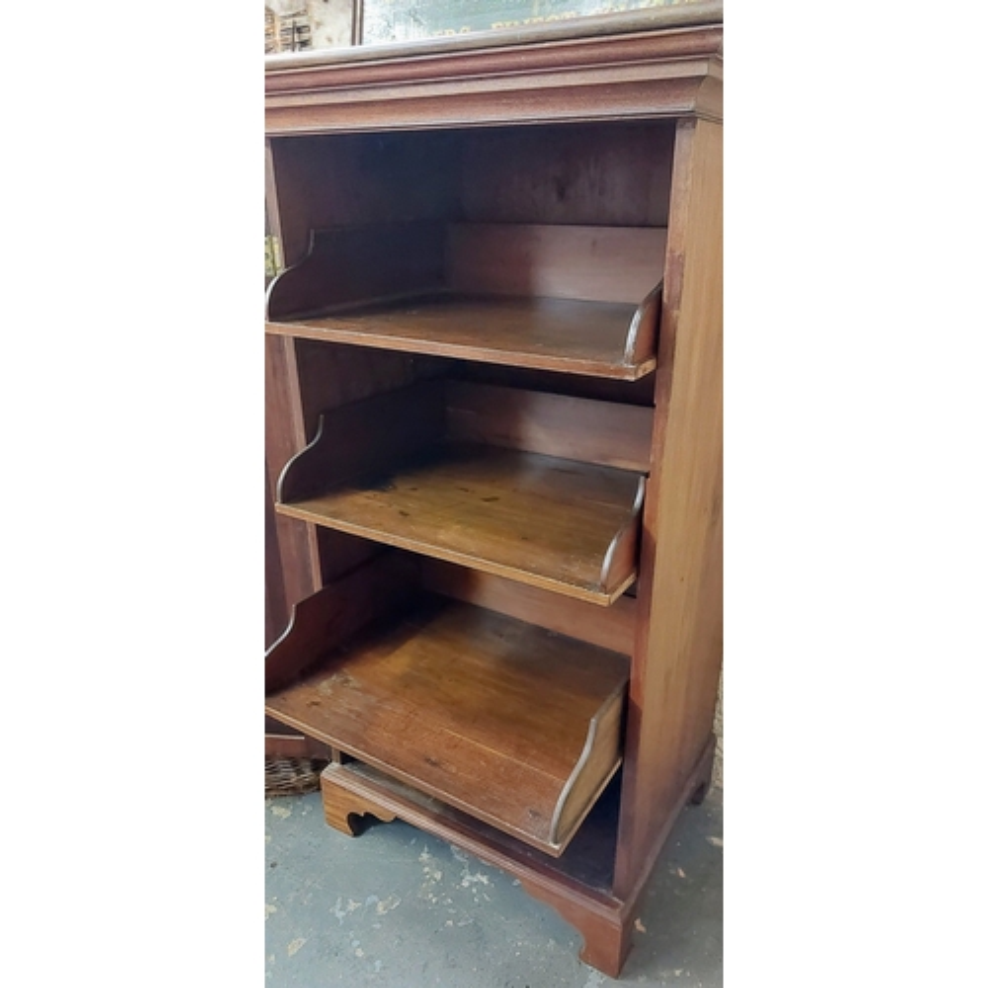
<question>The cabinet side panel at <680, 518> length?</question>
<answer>approx. 1.14 m</answer>
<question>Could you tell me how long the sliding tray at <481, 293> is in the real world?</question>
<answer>approx. 0.61 m</answer>
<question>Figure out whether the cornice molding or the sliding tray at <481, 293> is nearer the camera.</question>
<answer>the cornice molding</answer>
